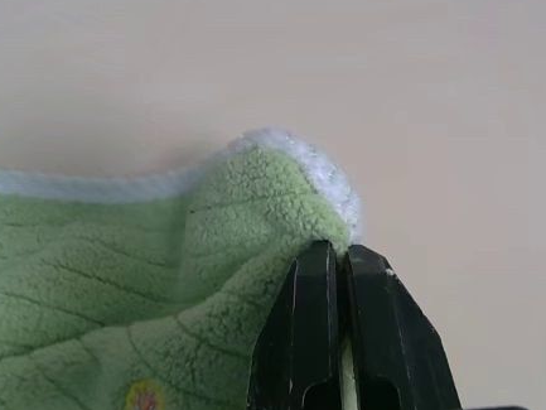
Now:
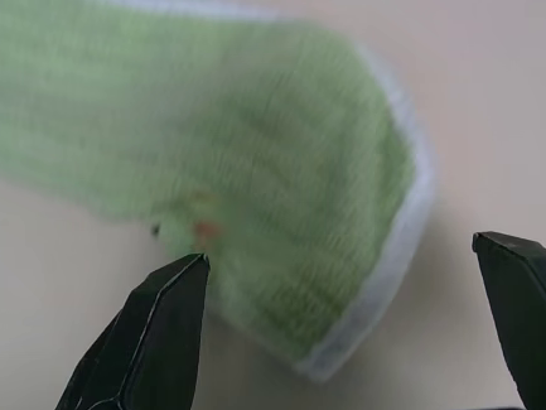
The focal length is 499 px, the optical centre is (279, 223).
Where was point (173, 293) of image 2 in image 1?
on the gripper
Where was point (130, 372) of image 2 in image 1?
on the gripper
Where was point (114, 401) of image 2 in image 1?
on the gripper
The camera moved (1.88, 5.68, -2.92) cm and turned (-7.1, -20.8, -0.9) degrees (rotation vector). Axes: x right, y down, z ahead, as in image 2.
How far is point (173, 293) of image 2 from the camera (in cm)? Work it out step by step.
Match in image 1: it moves with the camera, so can't triangulate
Depth ≈ 10.2 cm
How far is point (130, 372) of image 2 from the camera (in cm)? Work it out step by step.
Match in image 1: it moves with the camera, so can't triangulate
Depth ≈ 7.8 cm
